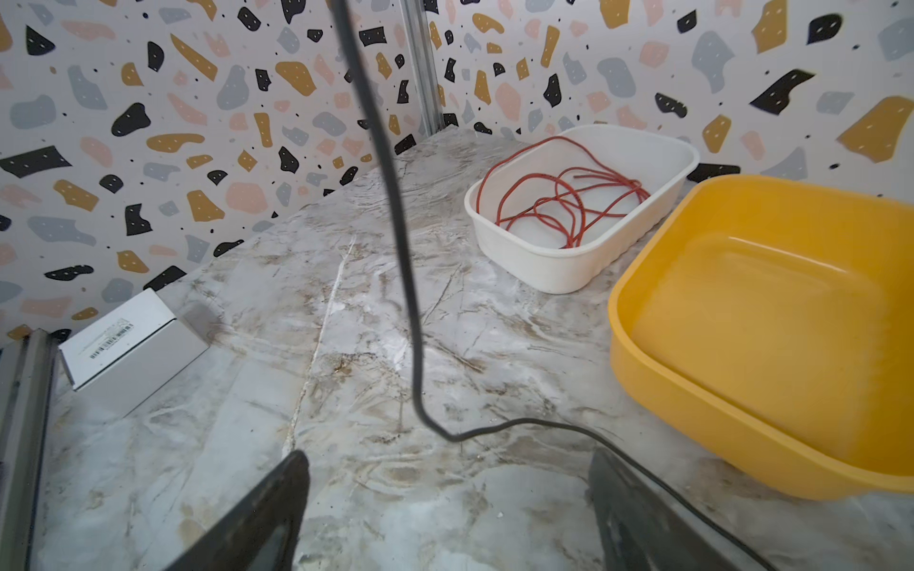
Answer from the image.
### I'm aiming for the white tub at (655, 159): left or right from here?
right

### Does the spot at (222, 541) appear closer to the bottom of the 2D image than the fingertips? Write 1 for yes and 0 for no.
1

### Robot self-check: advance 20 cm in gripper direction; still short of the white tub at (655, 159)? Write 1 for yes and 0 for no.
1

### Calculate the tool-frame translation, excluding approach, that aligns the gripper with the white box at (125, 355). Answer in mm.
left 303 mm; down 108 mm

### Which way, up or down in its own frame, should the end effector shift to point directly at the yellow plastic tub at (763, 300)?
down

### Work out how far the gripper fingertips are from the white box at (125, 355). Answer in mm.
roughly 371 mm

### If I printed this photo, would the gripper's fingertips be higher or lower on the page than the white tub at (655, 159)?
lower

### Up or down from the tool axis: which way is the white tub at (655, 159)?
up

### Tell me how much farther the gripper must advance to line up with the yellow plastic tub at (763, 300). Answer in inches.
roughly 7.0 in

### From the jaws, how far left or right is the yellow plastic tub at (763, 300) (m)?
right 0.274 m

